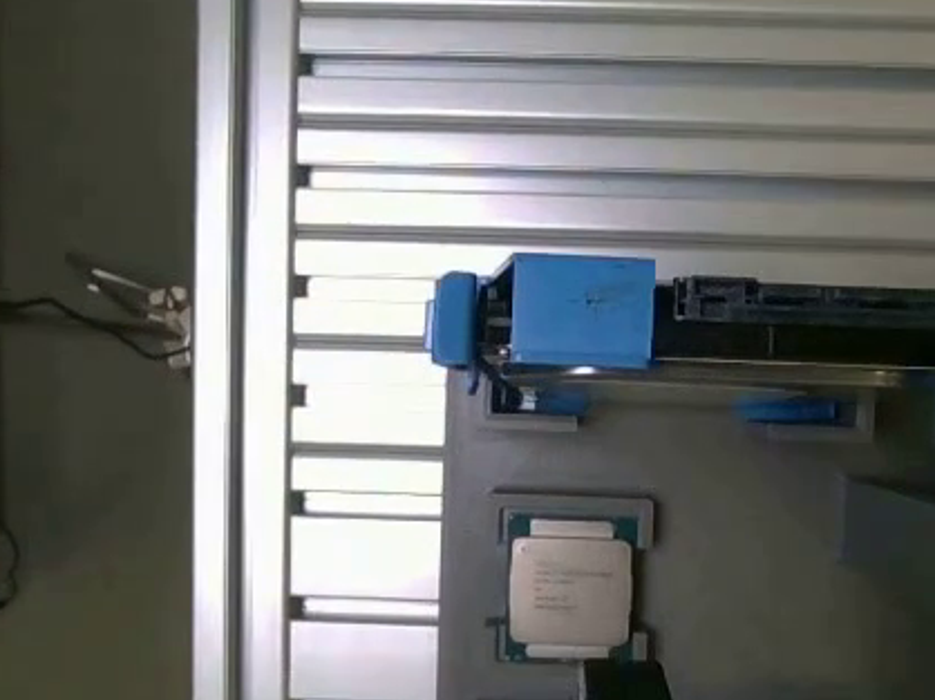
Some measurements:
[INFO] range to the silver hard drive seen at 772,323: 16.7 cm
[INFO] the cpu seen at 571,587 width (real): 4.3 cm
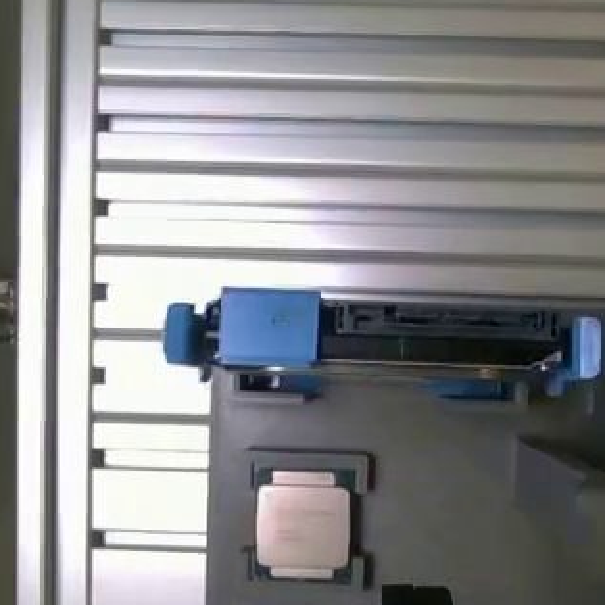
[INFO] range to the cpu seen at 308,519: 34.4 cm
